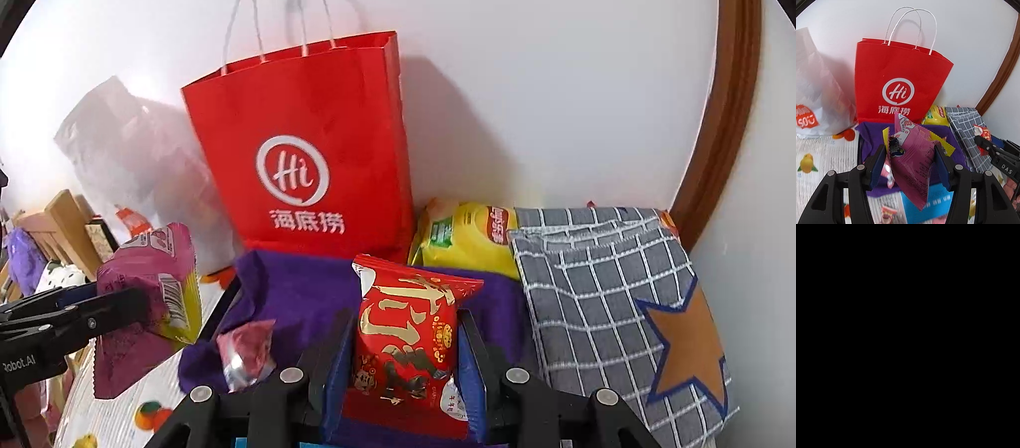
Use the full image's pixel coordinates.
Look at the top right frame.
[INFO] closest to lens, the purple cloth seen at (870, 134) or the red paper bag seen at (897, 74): red paper bag
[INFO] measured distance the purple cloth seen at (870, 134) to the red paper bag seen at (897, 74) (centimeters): 20
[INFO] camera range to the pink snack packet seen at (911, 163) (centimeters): 10
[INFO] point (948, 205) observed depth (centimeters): 16
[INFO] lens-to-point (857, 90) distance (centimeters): 24
